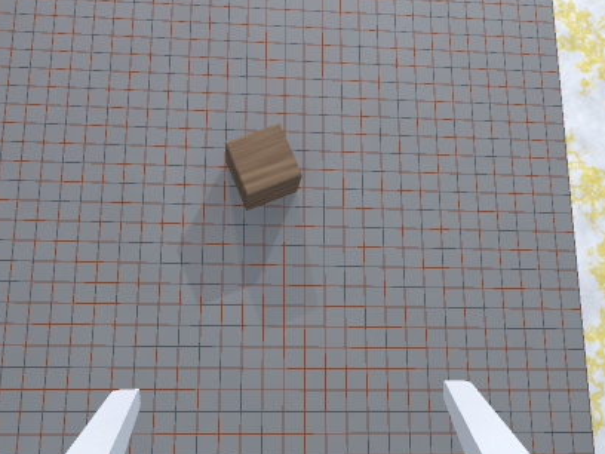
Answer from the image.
Using depth, how far is point (574,158) from the block seen at (263,166)? No need to be exact. Don't use digits.
ninety-two centimetres

Need depth of point (493,20) from the camera. No need to be exact. Don't use digits.
fifty-three centimetres

From this vantage point, how far off is point (584,169)? No need to be exact. Don't use digits.
one hundred twenty centimetres

What depth would a depth sensor at the camera report for the block seen at (263,166)? No need to be exact. Don't use digits.
forty-four centimetres

At what distance from the camera does point (402,150) appear? No need to be exact. Don't use digits.
fifty centimetres

If I'm looking through this camera, how far away is point (187,254)? No need to be exact. Don't use digits.
forty-six centimetres

From the camera's point of view, is point (574,158) or point (57,49) farther away?
point (574,158)

What's the distance to point (377,100) from the camera position? No need to be exact. Don't use digits.
fifty-one centimetres

